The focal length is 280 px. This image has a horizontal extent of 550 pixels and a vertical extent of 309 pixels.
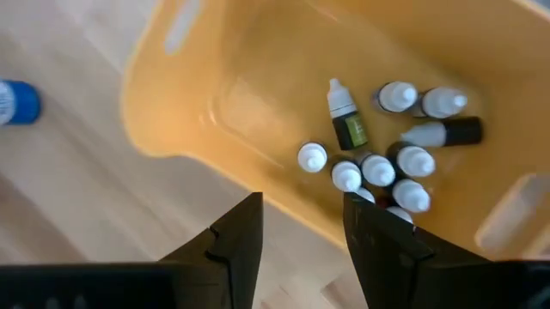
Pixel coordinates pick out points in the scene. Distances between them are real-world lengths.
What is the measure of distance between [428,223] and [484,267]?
167 millimetres

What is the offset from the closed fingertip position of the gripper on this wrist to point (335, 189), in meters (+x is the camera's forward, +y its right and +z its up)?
(0.097, 0.031, -0.007)

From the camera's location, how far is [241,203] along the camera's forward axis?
0.093 m

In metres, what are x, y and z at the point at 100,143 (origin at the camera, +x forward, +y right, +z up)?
(0.222, -0.144, 0.009)

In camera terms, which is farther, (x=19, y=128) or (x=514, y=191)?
(x=19, y=128)

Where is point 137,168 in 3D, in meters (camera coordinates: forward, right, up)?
(0.222, -0.114, -0.011)

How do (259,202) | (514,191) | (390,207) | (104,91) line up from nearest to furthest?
(259,202), (514,191), (390,207), (104,91)

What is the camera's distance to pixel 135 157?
0.221m

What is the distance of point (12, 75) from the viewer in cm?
22.0

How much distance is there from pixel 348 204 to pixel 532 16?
11.2cm

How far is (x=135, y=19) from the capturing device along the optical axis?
8.08 inches

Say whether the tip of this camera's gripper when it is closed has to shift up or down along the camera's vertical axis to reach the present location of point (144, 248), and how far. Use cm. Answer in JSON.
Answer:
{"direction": "down", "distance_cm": 6.0}

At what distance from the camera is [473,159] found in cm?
18.5

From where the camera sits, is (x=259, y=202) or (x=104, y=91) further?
(x=104, y=91)

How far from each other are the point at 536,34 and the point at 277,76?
0.138m

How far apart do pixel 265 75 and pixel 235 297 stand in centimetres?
16.2

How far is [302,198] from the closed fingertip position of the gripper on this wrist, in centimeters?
8.6

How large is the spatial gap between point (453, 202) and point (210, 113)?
0.582ft

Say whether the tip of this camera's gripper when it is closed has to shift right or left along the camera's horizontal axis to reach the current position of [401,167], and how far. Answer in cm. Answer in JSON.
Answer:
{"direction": "right", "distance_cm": 6.6}

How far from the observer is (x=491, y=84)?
0.558 ft

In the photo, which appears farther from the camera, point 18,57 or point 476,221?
point 18,57

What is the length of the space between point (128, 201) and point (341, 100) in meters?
0.186

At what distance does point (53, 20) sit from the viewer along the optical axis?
211 millimetres

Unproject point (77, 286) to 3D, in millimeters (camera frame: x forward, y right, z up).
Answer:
(36, -26, -17)

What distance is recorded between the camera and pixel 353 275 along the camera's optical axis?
21.7 centimetres

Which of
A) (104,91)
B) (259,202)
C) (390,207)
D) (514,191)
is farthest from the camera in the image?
(104,91)

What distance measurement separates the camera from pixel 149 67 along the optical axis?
138mm
